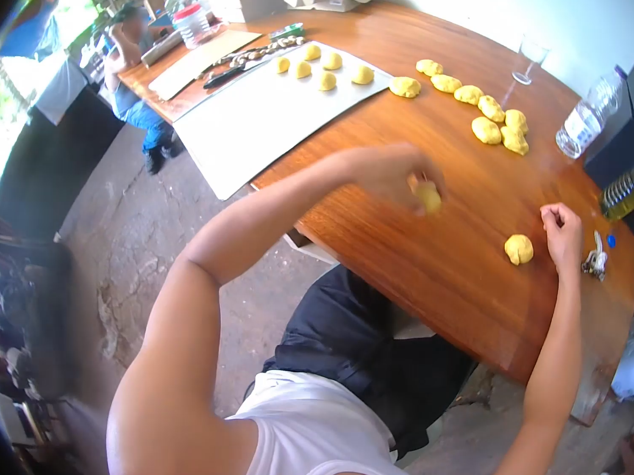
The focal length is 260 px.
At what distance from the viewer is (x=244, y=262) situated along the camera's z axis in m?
0.31

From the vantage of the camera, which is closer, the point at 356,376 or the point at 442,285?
the point at 442,285

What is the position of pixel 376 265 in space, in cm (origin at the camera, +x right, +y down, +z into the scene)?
(8.3, 4.0, 35.9)

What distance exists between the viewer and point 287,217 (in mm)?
296

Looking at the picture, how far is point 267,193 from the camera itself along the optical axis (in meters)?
0.29

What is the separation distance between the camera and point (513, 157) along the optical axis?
387 mm

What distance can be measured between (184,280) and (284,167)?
0.893ft

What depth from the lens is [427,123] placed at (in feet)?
1.44

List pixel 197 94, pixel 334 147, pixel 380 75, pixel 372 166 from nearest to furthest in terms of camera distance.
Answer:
pixel 372 166 < pixel 334 147 < pixel 380 75 < pixel 197 94

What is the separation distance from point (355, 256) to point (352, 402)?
9.99 inches

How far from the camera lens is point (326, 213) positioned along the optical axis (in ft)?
1.31

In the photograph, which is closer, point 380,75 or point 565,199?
point 565,199

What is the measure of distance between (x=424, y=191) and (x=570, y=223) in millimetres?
261

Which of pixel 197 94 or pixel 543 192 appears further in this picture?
pixel 197 94

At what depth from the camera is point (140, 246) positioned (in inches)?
55.84

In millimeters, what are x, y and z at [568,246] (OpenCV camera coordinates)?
(372, 14, 254)

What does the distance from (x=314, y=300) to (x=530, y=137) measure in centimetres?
62.8

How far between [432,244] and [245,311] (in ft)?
3.28

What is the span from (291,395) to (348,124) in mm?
500

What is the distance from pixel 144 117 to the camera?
1.22m

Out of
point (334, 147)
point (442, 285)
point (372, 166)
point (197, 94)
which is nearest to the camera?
point (372, 166)

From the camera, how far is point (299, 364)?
0.46 metres

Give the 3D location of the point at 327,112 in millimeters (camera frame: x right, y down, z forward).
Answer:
(16, -247, 475)
